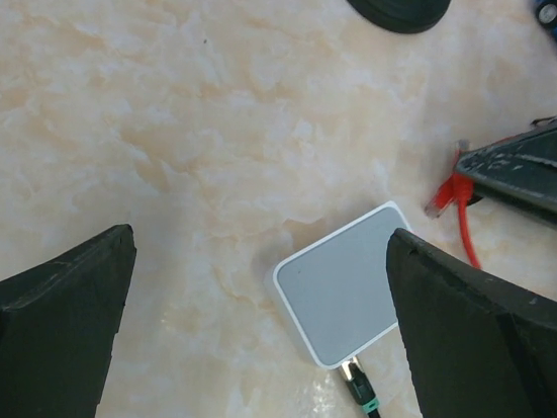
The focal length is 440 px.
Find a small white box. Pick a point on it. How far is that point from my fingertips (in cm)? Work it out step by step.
Where the fingertips would meet: at (256, 239), depth ≈ 14.9 cm
Small white box: at (328, 283), depth ≈ 26.5 cm
Ahead = object depth − fingertip depth = 26.5 − 14.9 = 11.6 cm
Right of the fingertips ≈ 4.4 cm
Down from the fingertips ≈ 4.2 cm
Total distance = √(ahead² + right² + down²) = √(11.6² + 4.4² + 4.2²) = 13.1 cm
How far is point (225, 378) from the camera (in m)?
0.257
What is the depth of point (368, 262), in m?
0.276
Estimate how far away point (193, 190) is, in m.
0.285
